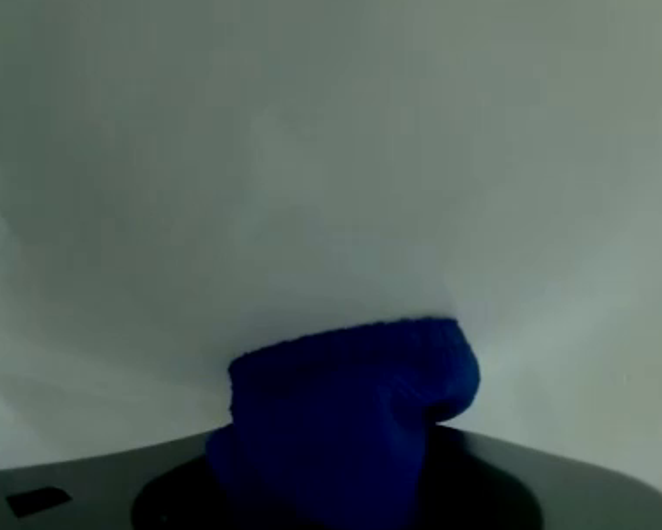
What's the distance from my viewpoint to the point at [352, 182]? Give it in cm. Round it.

6 centimeters.

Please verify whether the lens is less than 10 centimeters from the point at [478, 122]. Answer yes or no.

Yes.

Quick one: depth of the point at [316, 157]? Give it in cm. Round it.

6 centimeters.

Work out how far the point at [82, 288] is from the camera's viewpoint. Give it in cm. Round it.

6 centimeters.

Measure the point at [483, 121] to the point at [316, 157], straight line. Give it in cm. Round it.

4 centimeters.

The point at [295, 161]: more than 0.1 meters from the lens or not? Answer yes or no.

No.

